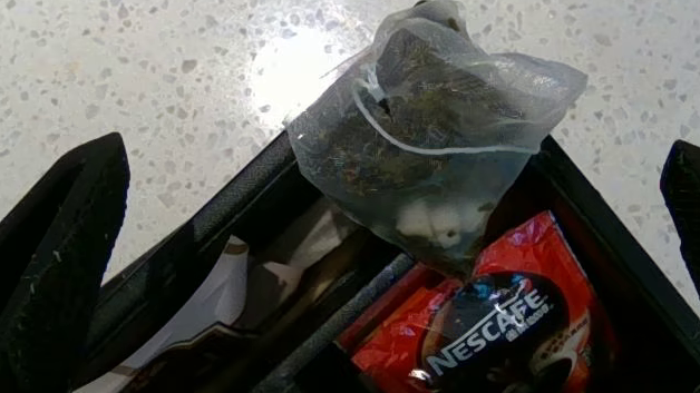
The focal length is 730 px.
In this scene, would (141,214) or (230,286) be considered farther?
(141,214)

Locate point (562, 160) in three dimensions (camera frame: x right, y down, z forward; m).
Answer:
(0.051, -0.009, 0.174)

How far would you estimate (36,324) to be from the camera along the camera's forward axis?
0.273 ft

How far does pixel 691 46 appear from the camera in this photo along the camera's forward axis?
0.836 feet

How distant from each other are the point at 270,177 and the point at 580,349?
107 millimetres

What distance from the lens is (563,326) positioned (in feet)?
0.67

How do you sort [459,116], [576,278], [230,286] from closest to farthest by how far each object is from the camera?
1. [459,116]
2. [230,286]
3. [576,278]

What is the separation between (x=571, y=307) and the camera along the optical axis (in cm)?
20.3

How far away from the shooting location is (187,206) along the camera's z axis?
0.26 meters

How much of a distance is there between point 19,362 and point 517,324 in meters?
0.15

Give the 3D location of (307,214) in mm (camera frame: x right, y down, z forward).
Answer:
(-12, 5, 194)

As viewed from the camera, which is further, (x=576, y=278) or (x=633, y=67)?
(x=633, y=67)

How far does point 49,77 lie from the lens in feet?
0.84

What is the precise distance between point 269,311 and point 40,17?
14.9 cm

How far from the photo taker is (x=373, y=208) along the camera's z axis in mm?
148

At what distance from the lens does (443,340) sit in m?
0.19

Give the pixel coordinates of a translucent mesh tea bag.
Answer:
(429, 121)

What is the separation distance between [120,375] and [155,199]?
0.11m
